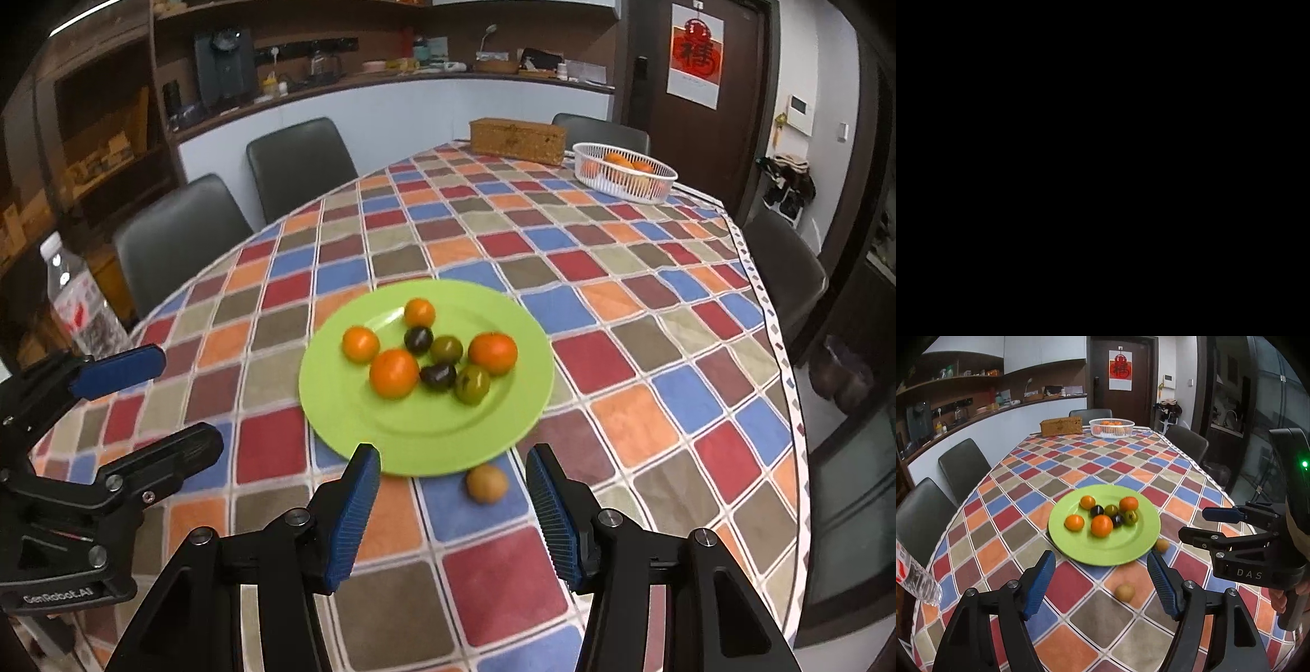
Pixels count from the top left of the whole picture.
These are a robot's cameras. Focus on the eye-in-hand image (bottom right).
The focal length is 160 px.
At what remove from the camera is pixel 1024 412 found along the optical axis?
1.507 meters

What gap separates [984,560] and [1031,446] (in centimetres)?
67.3

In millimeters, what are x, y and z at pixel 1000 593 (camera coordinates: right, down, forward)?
(-54, 44, 65)

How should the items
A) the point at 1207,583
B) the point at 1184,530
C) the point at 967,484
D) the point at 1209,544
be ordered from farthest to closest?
the point at 967,484, the point at 1207,583, the point at 1184,530, the point at 1209,544

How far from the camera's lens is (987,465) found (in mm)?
917

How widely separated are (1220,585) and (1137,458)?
507 mm

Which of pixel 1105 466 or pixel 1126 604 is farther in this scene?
pixel 1105 466

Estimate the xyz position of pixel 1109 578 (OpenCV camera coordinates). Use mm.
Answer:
(12, 105, 235)

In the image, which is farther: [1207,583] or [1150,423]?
[1150,423]

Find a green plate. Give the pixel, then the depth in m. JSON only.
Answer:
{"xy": [1121, 551], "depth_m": 0.259}

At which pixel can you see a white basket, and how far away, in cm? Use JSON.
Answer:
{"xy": [1112, 427], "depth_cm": 77.1}

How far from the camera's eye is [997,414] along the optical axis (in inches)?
43.42

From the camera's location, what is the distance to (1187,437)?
25.88 inches

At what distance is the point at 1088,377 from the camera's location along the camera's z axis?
152.5 cm

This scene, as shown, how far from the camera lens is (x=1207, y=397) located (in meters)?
1.173

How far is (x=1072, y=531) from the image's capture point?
0.299 m

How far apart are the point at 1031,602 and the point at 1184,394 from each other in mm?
2388

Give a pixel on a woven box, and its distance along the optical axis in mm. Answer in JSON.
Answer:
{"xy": [1062, 425], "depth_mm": 823}

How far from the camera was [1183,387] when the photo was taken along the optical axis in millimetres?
1413

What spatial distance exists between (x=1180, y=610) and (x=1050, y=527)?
26.6cm
